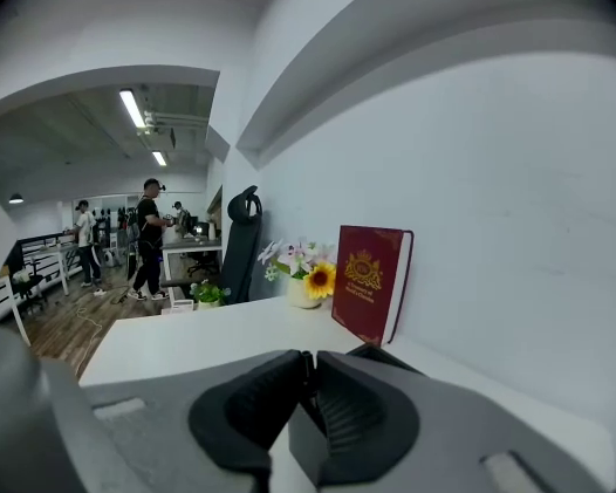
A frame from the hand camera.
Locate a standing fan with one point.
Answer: I can't tell, because I don't see any standing fan.
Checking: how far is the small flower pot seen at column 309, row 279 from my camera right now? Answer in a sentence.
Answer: The camera's distance to the small flower pot seen at column 309, row 279 comes out to 38.8 cm.
